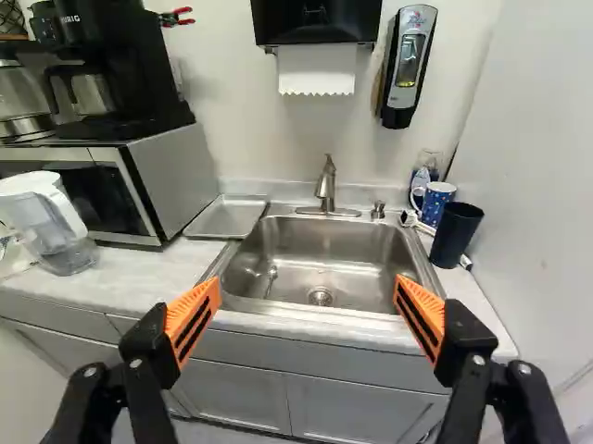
**Question:** Which one is closer to the lens, the mug @ (x=436, y=202) or the sink @ (x=342, y=250), in this image? Reply in plain English.
**Answer:** The mug is the nearer one.

**Question:** Which is farther away in this picture, the point @ (x=226, y=217) or the counter @ (x=139, y=277)? Reply in plain English.
**Answer:** The point @ (x=226, y=217) is the farther one.

**Question:** Give me the depth of the surface at (x=57, y=106). I need it in m. No need to be exact. Reply in plain English.
**Answer:** 0.57 m from the camera.

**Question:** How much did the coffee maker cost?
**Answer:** Can't tell from the photo.

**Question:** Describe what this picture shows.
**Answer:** Two black and orange gripper fingers reach toward a counter with a metal sink, with a microwave, a coffee maker and a water pitcher to the left and some cups to the right.

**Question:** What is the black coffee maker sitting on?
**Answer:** It is sitting on top of the microwave.

